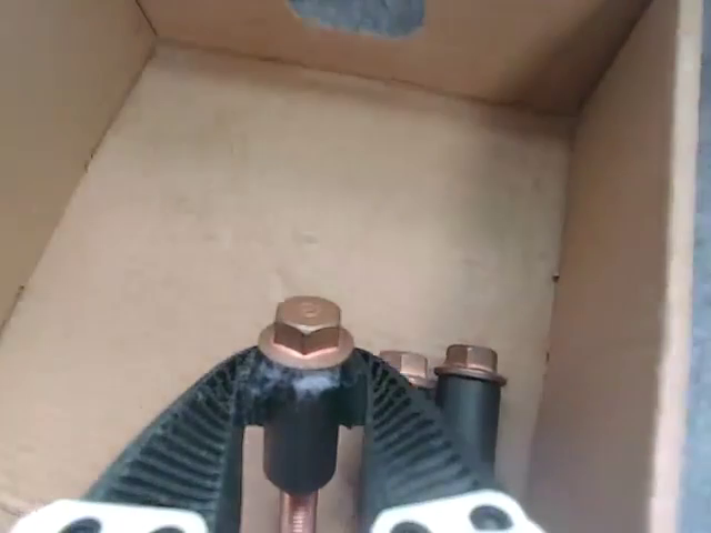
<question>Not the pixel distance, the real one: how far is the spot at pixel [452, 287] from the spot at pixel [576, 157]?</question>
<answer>Somewhere around 7.0 centimetres.</answer>
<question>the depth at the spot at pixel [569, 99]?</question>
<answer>About 19.6 centimetres.</answer>
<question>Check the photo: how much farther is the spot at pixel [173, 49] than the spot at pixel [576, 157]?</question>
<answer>Looks like 3.8 centimetres.</answer>
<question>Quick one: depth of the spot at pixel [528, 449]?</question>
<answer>About 15.8 centimetres from the camera.</answer>
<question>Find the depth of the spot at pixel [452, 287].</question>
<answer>About 18.0 centimetres.</answer>
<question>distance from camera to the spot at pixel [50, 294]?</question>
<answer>About 19.1 centimetres.</answer>
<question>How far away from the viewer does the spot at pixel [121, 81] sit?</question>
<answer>Roughly 21.6 centimetres.</answer>
